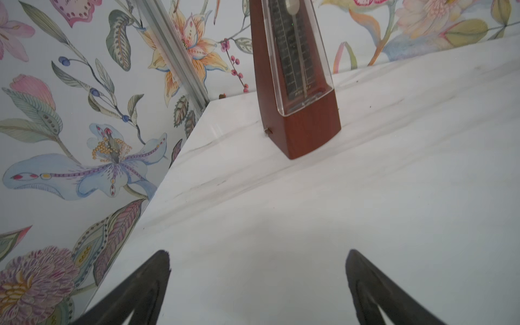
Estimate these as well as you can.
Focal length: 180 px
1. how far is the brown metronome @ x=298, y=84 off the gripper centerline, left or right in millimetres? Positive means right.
54
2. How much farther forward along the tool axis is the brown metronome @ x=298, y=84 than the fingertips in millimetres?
175
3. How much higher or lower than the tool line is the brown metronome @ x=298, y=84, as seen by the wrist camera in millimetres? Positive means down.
-64
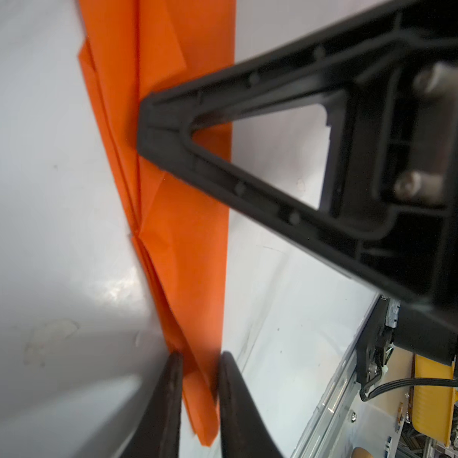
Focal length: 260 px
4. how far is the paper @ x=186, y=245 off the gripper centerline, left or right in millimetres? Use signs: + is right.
-4
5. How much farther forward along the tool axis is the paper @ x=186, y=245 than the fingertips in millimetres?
18
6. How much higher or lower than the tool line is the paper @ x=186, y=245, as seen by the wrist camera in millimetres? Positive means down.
-40
